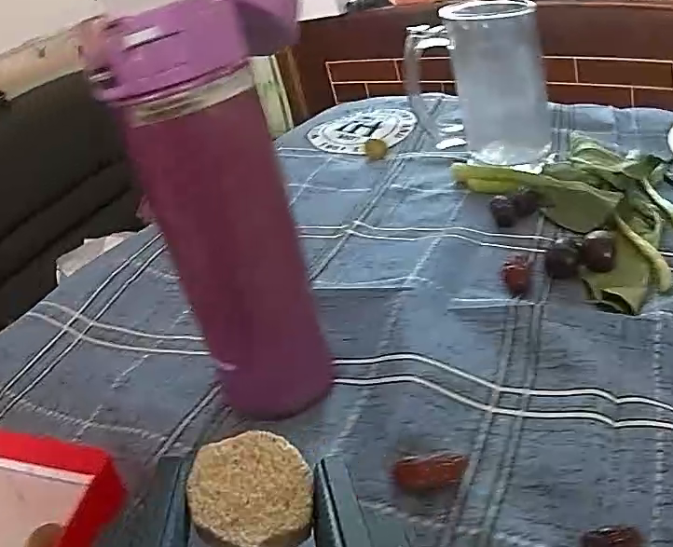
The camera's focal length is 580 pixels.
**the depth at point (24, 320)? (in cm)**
approx. 40.1 centimetres

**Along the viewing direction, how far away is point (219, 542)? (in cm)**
approx. 10.0 centimetres

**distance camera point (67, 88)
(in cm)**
approx. 117.6 centimetres

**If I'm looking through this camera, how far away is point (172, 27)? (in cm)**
approx. 19.2 centimetres

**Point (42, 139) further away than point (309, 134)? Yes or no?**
yes

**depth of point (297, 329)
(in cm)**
approx. 27.4 centimetres

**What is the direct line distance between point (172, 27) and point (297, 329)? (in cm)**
approx. 14.9 centimetres

